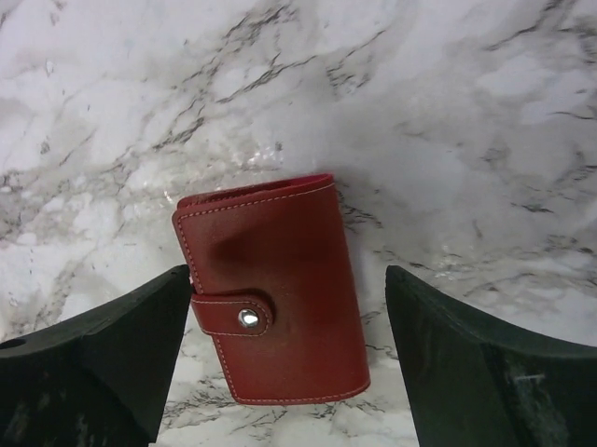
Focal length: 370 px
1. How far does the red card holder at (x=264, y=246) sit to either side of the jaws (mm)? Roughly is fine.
10 millimeters to the left, approximately.
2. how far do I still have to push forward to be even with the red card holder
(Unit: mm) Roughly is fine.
14 millimeters.
